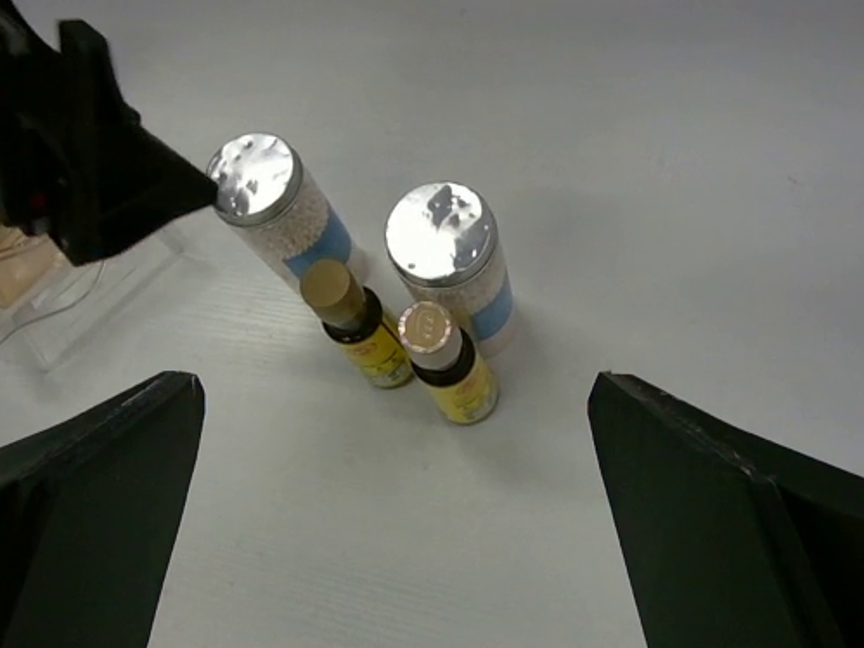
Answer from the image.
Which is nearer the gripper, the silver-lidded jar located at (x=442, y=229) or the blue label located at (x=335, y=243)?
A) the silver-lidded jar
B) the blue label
A
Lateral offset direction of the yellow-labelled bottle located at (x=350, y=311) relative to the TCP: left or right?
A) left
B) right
A
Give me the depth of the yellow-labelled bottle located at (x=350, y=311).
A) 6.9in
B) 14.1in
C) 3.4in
B
